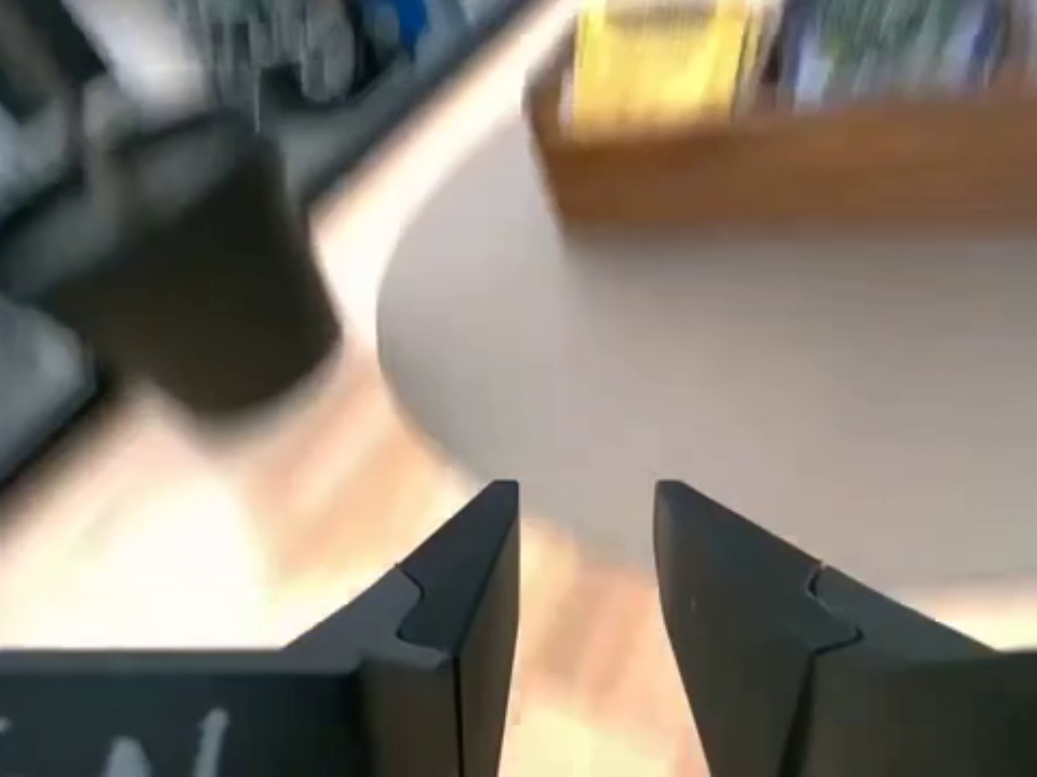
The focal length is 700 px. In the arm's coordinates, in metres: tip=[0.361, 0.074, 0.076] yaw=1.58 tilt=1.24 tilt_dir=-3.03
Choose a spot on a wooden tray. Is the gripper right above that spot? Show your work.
Wooden tray: pixel (1027, 154)
Going straight down, the gripper lands at: (670, 734)
Offset right in the picture ≈ 0.136 m
Offset up in the picture ≈ 0.136 m
Picture right, in the arm's axes = (cos(yaw), sin(yaw)) = (cos(1.58), sin(1.58)) = (-0.009, 1.000)
Picture up, in the arm's axes = (-sin(yaw), cos(yaw)) = (-1.000, -0.009)
Move = offset right * picture right + offset up * picture up = 0.136 * (-0.009, 1.000) + 0.136 * (-1.000, -0.009) = (-0.137, 0.135) m
Target = tip + move = (0.361, 0.074) + (-0.137, 0.135) = (0.224, 0.209) m
Distance to move = sqrt((-0.137)^2 + 0.135^2) = 0.192 m
Lined up (within 0.02 m)? 0.192 >= 0.02, so no
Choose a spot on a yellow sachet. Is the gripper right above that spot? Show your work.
Yellow sachet: pixel (657, 52)
Going straight down, the gripper lands at: (670, 734)
Offset right in the picture ≈ 0.041 m
Offset up in the picture ≈ 0.215 m
Picture right, in the arm's axes = (cos(yaw), sin(yaw)) = (cos(1.58), sin(1.58)) = (-0.009, 1.000)
Picture up, in the arm's axes = (-sin(yaw), cos(yaw)) = (-1.000, -0.009)
Move = offset right * picture right + offset up * picture up = 0.041 * (-0.009, 1.000) + 0.215 * (-1.000, -0.009) = (-0.215, 0.039) m
Target = tip + move = (0.361, 0.074) + (-0.215, 0.039) = (0.146, 0.113) m
Distance to move = sqrt((-0.215)^2 + 0.039^2) = 0.219 m
Lined up (within 0.02 m)? 0.219 >= 0.02, so no
